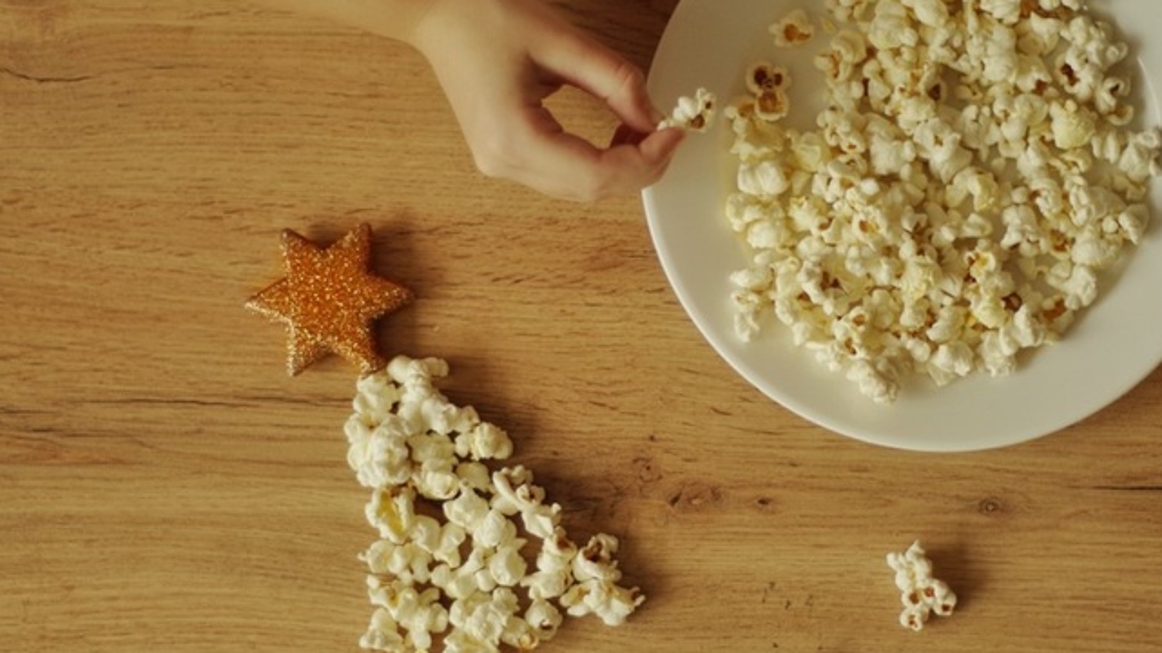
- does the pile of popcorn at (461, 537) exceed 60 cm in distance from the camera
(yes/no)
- yes
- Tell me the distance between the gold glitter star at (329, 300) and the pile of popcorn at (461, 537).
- 10.9 cm
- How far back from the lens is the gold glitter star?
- 75.8 cm
